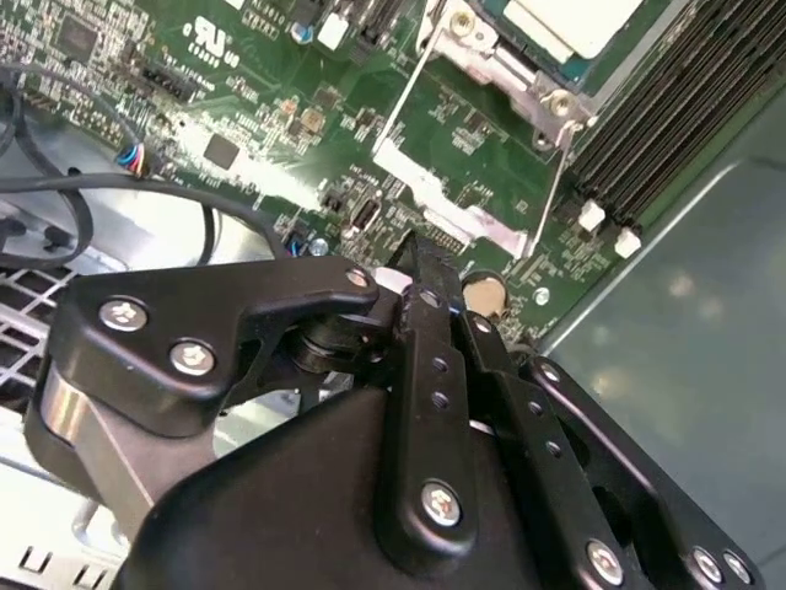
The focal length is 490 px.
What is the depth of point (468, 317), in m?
0.134
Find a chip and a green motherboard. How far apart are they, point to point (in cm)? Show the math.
Chip: at (222, 153), depth ≈ 18.9 cm
Green motherboard: at (303, 107), depth ≈ 18.3 cm
Offset in the image plane ≈ 3.6 cm
Depth offset = 18.9 − 18.3 = 0.6 cm
Total distance = √(offset in the image plane² + depth offset²) = √(3.6² + 0.6²) = 3.6 cm
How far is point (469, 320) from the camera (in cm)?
13.3
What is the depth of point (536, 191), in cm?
20.0
